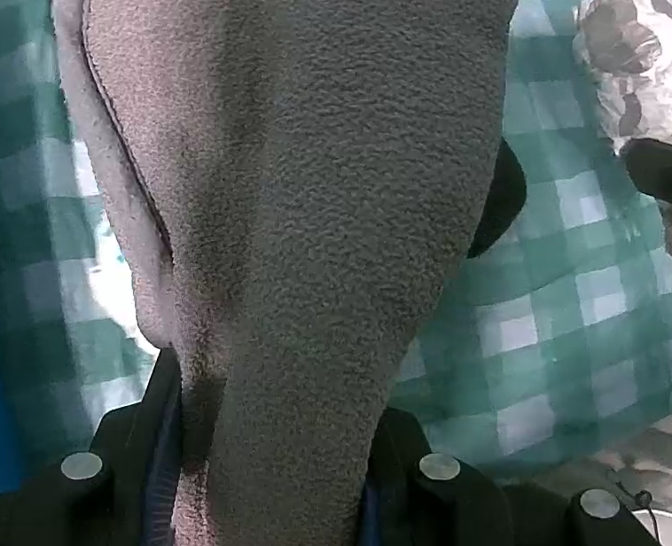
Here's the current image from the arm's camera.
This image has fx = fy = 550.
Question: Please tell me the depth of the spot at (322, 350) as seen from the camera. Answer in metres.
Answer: I'd say 0.083 metres.

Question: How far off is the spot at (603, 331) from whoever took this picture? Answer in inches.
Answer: About 12.0 inches.

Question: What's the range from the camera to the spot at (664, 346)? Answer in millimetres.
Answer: Roughly 317 millimetres.

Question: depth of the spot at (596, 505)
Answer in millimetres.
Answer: Its depth is about 71 millimetres.

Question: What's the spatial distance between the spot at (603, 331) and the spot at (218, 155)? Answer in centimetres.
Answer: Best guess: 28.4 centimetres.

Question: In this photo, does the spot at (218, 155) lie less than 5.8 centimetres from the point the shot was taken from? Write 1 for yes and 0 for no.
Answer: 0

